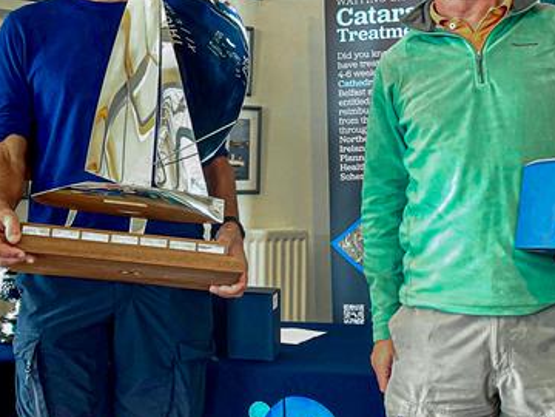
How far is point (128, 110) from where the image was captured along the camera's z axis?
149 cm

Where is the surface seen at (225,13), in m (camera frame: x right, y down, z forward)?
(-0.09, -0.33, 1.58)

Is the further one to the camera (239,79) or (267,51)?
(267,51)

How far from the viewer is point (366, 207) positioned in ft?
5.55

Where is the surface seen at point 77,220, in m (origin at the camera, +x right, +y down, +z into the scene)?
(-0.37, 0.02, 1.64)

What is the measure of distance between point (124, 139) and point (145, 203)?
109mm

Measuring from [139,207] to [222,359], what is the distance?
0.49 m

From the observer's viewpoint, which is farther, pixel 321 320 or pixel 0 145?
pixel 321 320

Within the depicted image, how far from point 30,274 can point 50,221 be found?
0.34 ft

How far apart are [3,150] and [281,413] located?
2.47 ft

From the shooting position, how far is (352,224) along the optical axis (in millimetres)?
3698

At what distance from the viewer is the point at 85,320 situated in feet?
5.30

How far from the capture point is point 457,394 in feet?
4.99

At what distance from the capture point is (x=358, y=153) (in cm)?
368

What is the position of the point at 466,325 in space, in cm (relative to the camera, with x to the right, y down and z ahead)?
(31, 19, 152)

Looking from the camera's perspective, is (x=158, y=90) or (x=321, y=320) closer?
(x=158, y=90)

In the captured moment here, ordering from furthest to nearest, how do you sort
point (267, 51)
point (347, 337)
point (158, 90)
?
point (267, 51)
point (347, 337)
point (158, 90)

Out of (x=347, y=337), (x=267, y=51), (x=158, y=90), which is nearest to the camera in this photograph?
(x=158, y=90)

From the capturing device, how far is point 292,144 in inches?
159

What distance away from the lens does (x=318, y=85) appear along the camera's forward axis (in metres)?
4.10

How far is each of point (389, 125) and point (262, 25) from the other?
7.85 ft

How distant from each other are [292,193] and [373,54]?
0.73m

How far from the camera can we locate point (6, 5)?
3.18 metres
